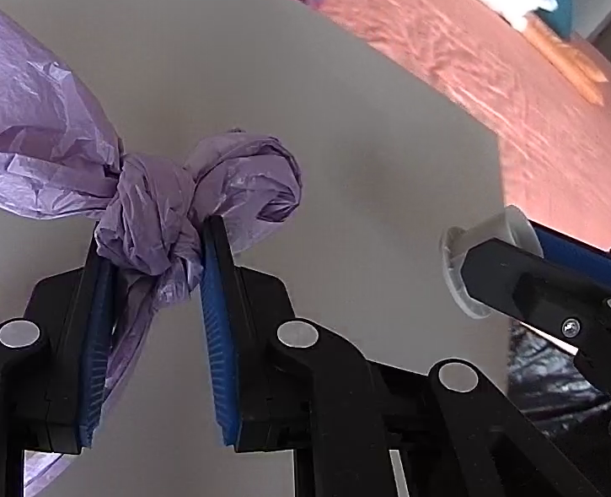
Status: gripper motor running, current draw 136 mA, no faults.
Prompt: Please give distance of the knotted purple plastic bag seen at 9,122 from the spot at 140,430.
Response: The real-world distance between the knotted purple plastic bag seen at 9,122 and the spot at 140,430 is approximately 0.122 meters.

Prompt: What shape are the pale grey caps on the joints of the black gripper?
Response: Round, like flat discs

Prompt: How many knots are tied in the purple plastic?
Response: There is one knot in the purple plastic.

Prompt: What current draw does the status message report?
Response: 136 mA

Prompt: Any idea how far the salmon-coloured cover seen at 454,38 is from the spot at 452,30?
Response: A string stretched from the salmon-coloured cover seen at 454,38 to the spot at 452,30 would measure 0.033 meters.

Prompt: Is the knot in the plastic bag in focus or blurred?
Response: The knot is in focus, with its folds clearly visible.

